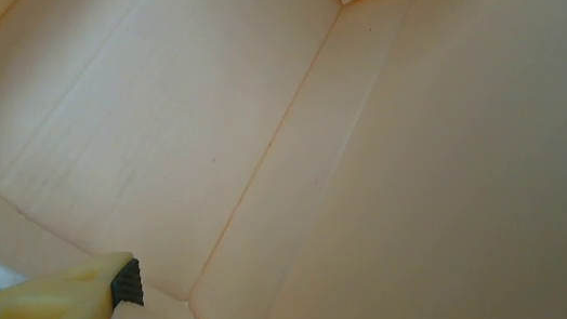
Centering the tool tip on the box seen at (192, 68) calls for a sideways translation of two centimetres left.
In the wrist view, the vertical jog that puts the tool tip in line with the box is two centimetres up.
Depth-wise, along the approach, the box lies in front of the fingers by eight centimetres.
